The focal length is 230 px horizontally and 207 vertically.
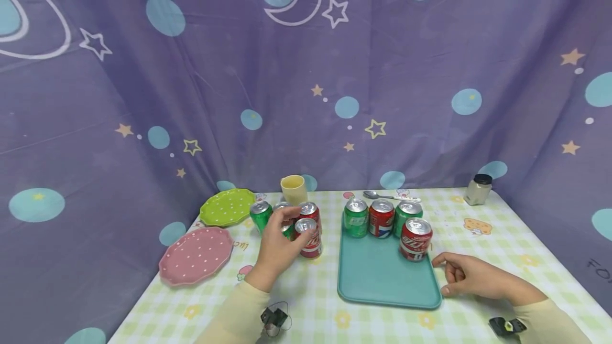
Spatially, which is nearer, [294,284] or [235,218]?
[294,284]

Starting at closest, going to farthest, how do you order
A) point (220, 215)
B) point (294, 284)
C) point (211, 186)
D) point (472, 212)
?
point (294, 284) < point (472, 212) < point (220, 215) < point (211, 186)

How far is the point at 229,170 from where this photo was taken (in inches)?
33.07

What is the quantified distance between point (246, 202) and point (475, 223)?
28.31 inches

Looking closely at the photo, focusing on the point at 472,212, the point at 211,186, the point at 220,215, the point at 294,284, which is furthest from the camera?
the point at 211,186

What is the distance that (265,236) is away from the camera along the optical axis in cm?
44.4

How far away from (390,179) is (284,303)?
535mm

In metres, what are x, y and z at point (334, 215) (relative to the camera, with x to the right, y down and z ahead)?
(0.069, 0.151, 0.722)

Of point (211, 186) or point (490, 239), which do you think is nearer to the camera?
point (490, 239)

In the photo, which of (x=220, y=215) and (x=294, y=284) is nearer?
(x=294, y=284)

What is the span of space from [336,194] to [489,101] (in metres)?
0.517

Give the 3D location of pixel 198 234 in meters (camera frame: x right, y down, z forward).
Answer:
(-0.349, 0.214, 0.698)

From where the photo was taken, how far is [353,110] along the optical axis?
0.696 metres

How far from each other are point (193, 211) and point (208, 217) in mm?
64

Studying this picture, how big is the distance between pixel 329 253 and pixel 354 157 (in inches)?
14.07

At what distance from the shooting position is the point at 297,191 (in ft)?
2.425

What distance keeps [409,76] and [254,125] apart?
48.0cm

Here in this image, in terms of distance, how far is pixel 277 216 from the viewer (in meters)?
0.448

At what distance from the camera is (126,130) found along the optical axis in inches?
21.73

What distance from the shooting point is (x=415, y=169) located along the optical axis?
755 mm

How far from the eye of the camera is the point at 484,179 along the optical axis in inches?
25.32

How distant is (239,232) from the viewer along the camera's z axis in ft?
2.329

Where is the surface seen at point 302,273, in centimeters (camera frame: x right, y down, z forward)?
(-2.4, 28.3, 57.0)
